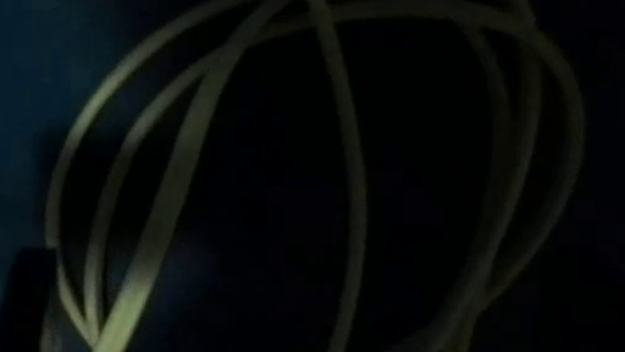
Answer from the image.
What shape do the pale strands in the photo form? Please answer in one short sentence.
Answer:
The pale strands form large, rounded loops.
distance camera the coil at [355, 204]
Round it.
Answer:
~0.23 metres
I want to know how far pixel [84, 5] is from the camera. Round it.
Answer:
~0.21 metres
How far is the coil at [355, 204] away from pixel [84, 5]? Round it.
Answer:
~0.08 metres
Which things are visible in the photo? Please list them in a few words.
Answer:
Pale yellowish strands, a dark object at the left edge, and a dark background.
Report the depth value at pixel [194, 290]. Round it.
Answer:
~0.24 metres
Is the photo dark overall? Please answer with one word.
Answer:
Yes
